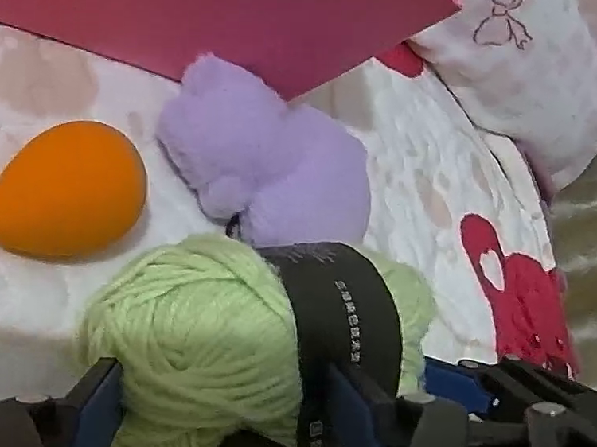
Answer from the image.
Which one is deeper in the image, the green yarn ball at pixel (197, 325) or the purple plush at pixel (282, 167)?
Looks like the purple plush.
Before the grasp: does the orange sponge at pixel (69, 196) fit within a 20 mm grip aperture? Answer yes or no.
No.
Tell me how far into the scene the orange sponge at pixel (69, 196) sits, measured from the camera.
The orange sponge at pixel (69, 196) sits about 160 mm away.
